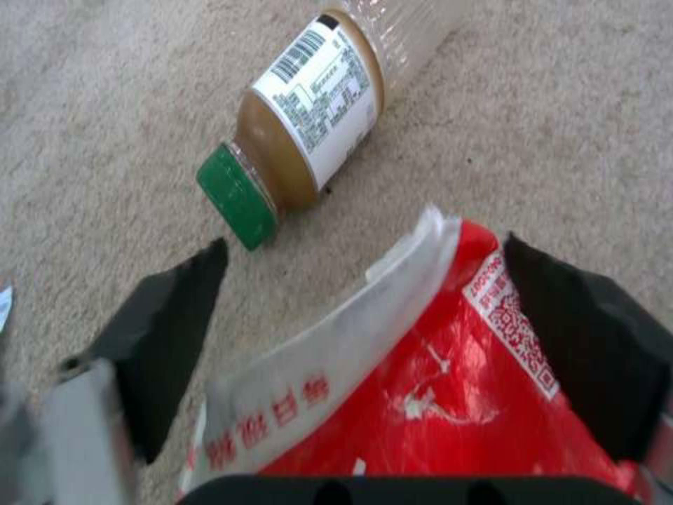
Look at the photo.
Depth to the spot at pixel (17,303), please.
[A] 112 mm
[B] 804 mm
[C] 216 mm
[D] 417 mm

[C]

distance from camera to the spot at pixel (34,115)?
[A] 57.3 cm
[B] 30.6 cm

[B]

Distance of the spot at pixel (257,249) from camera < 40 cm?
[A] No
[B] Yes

[B]

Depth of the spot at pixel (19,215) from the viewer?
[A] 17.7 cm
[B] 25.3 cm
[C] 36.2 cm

[B]

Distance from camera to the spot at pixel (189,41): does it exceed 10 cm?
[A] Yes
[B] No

[A]

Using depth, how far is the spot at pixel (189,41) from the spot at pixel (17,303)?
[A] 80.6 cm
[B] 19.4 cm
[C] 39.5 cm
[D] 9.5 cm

[B]

